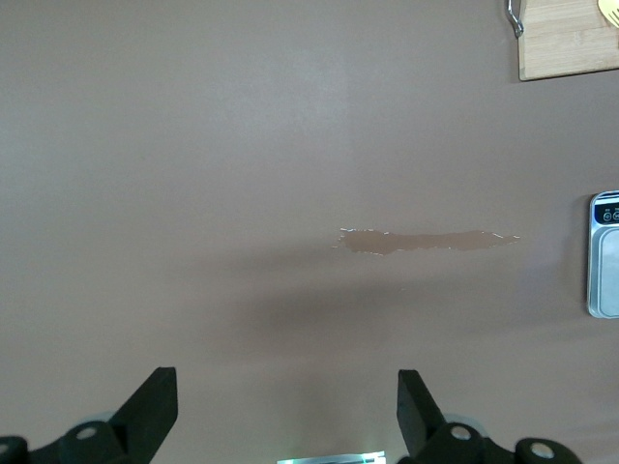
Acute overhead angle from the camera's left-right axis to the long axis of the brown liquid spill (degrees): 1 deg
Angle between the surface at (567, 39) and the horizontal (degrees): 1 deg
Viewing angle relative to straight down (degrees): 11 deg
